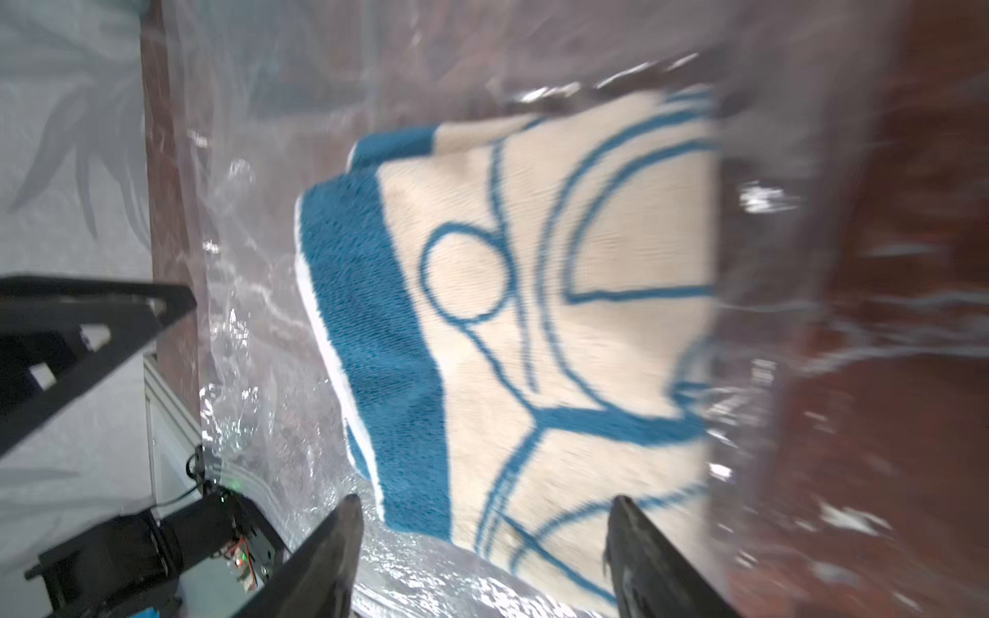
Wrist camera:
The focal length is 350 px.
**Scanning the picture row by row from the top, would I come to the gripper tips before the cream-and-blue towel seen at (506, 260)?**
No.

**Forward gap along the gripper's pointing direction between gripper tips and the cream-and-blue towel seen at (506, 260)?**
About 8 cm.

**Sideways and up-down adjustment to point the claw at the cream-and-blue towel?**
1 cm right, 4 cm up.

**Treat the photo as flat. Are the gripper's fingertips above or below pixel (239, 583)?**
Above.

